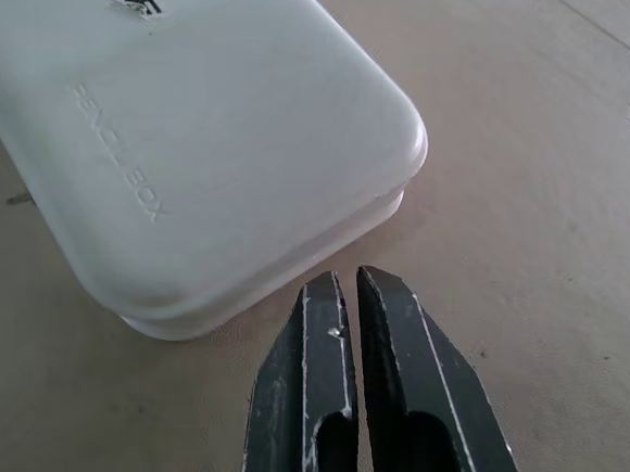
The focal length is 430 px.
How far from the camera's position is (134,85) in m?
0.106

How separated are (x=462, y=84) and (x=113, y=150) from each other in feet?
0.411

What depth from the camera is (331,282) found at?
3.63 inches

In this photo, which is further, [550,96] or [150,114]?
[550,96]

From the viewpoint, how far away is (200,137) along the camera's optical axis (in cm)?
10.1

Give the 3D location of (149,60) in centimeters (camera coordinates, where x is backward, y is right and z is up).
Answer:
(-10.9, -4.3, 4.5)

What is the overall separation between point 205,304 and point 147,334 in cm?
2.7

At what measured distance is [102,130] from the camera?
10.0 cm

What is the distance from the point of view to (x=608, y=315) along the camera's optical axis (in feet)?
0.409

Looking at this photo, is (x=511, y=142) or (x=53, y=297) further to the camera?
(x=511, y=142)

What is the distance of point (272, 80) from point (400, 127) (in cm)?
3.5

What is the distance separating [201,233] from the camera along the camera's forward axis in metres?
0.092

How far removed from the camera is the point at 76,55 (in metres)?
0.107

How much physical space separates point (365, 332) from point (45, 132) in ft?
0.281

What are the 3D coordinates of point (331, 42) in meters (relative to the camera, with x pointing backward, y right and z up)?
(-0.118, 0.005, 0.053)

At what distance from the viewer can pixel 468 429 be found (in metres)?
0.057

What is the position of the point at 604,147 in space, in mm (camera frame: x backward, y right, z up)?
(-156, 105, 32)

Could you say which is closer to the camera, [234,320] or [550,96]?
[234,320]

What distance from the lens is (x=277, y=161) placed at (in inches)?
3.96

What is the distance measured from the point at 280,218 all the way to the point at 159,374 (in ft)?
0.164

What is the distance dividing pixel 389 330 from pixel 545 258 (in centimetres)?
8.5
